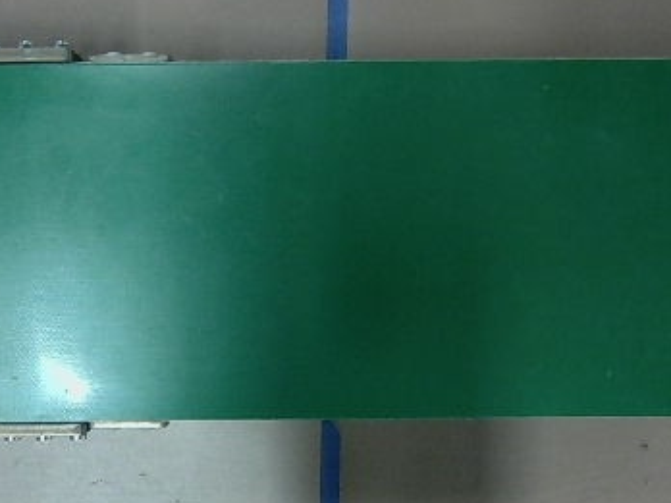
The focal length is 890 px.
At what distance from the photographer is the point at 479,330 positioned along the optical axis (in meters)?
0.38

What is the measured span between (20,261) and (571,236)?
232mm

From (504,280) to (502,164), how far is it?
1.90 inches

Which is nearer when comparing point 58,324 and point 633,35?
point 58,324

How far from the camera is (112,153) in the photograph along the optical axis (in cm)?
37.2

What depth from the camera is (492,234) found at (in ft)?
1.26

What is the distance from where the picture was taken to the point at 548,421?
0.46 meters

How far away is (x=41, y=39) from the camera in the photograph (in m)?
0.43

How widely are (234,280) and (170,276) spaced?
27 mm

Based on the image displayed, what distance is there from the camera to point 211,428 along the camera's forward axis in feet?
1.47

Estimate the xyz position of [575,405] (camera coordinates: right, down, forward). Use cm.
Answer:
(10.3, 6.7, 38.7)

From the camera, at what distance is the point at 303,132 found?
0.38 meters

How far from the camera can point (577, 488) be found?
18.11 inches

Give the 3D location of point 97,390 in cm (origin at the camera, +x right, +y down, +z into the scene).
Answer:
(-10.2, 5.9, 37.4)

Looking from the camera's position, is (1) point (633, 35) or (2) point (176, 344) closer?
(2) point (176, 344)

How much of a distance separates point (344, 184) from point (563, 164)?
0.09 meters

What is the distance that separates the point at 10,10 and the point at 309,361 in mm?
224

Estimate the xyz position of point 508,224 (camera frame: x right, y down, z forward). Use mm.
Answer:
(72, -11, 383)

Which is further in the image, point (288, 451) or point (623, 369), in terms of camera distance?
point (288, 451)

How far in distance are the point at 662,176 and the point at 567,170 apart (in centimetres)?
4.0

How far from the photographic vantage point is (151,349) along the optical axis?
1.231 feet
